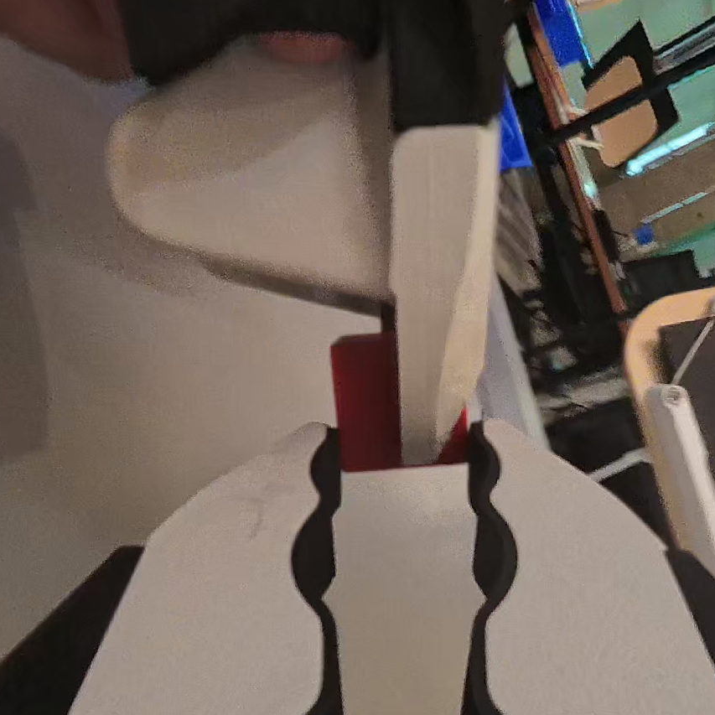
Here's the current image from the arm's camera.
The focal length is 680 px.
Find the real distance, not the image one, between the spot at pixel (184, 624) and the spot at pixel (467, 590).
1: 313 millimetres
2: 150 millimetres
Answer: 1
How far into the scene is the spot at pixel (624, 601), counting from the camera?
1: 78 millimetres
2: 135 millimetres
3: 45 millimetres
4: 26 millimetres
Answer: 1
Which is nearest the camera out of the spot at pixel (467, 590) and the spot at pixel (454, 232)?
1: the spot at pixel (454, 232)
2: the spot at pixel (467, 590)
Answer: 1
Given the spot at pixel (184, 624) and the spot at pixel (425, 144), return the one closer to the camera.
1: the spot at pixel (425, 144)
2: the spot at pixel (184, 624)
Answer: 2
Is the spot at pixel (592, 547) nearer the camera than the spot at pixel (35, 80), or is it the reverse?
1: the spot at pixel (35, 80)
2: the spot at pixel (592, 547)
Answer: 2
